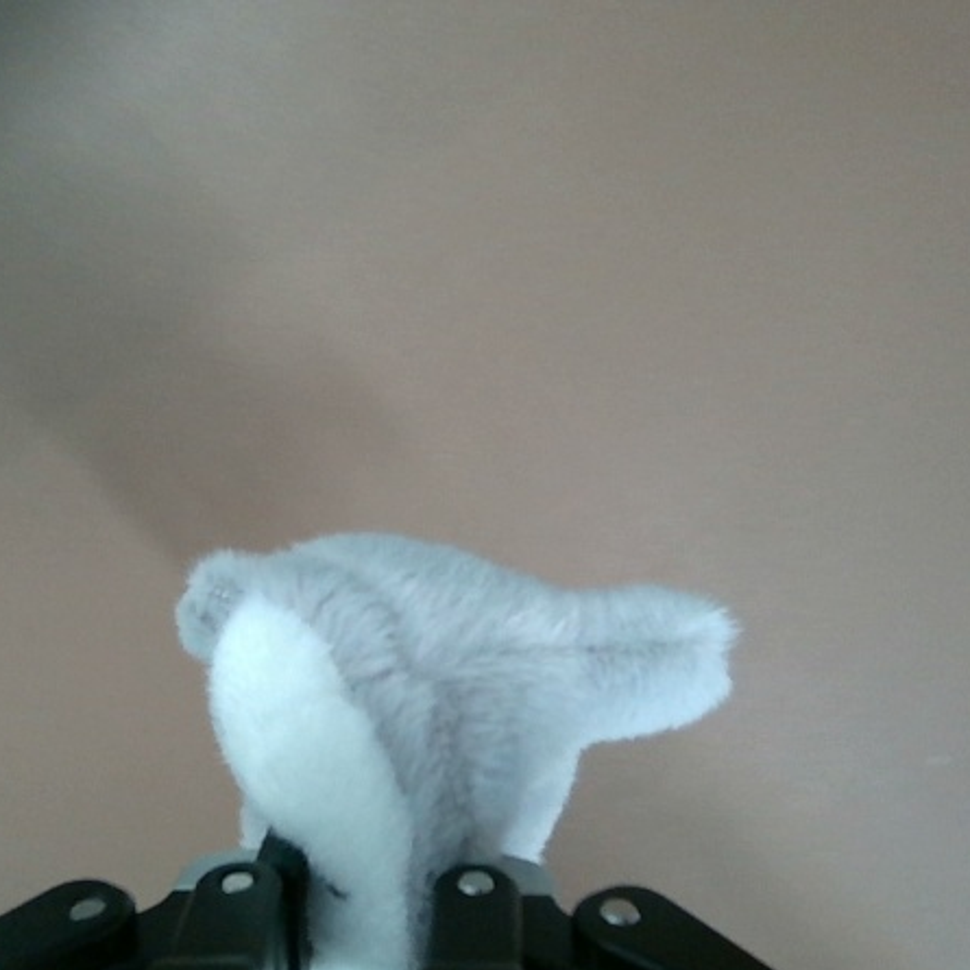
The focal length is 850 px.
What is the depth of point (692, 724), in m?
0.382
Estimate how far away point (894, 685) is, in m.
0.382
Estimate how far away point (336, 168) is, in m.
0.343
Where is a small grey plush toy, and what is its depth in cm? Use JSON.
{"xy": [410, 692], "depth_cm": 12.7}
